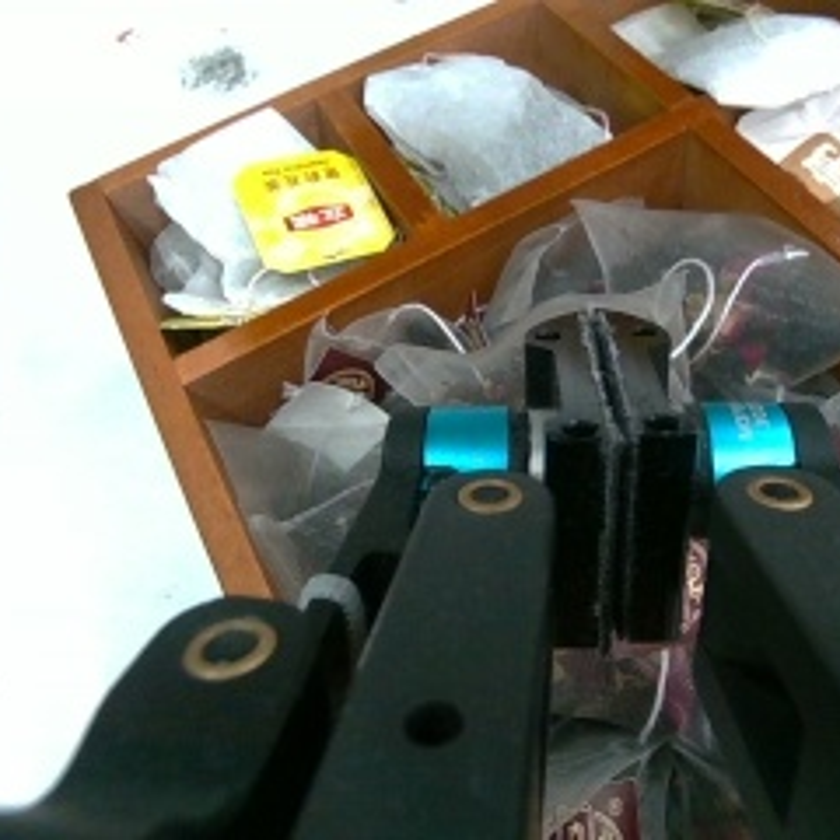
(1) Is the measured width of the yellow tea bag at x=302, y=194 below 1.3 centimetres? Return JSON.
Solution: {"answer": false}
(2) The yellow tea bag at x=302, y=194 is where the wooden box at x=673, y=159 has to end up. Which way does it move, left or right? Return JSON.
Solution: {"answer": "left"}
